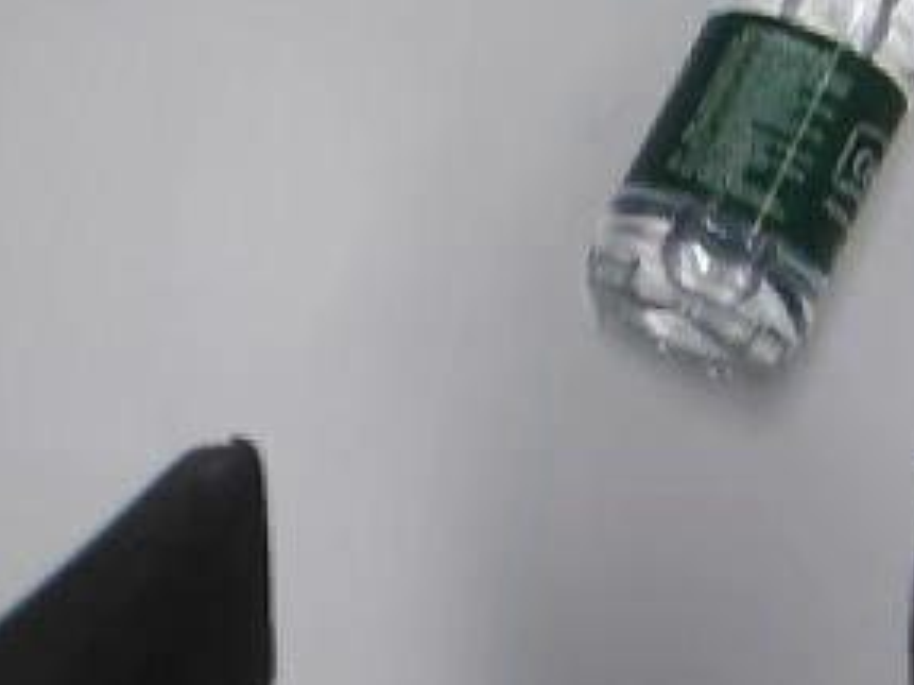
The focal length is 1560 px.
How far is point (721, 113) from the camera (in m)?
0.39
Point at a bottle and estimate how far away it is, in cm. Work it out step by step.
Position in the image: (734, 208)
Edge pixels: (699, 36), (894, 129)
Span in pixels = √((894 - 699)² + (129 - 36)²) = 216 px
True span ≈ 5.5 cm
Distance = focal length · true span / span in pixels = 1560 · 5.5 / 216 = 39.7 cm
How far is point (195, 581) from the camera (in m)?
0.10
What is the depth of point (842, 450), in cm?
41.5
